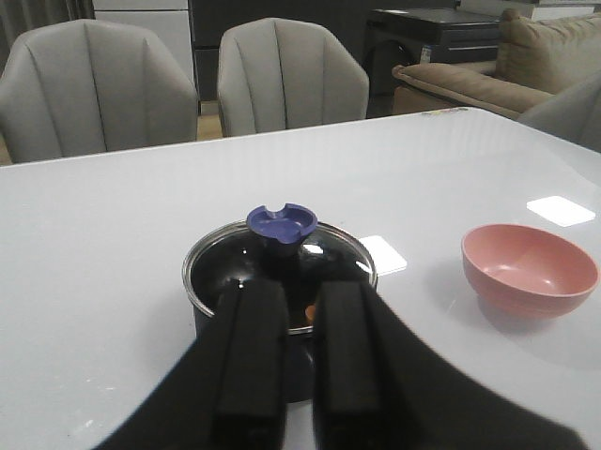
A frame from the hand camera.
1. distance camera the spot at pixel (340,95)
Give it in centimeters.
From where the picture was taken, the spot at pixel (340,95) is about 143.2 cm away.
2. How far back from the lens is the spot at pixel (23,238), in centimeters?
In this image, the depth of the spot at pixel (23,238) is roughly 61.0 cm.
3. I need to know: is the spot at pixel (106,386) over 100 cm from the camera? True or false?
False
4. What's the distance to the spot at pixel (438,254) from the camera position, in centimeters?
In camera coordinates, the spot at pixel (438,254) has a depth of 59.3 cm.
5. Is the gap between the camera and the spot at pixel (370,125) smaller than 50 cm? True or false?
False
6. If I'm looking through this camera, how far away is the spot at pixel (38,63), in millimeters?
From the viewpoint of this photo, the spot at pixel (38,63) is 1167 mm away.
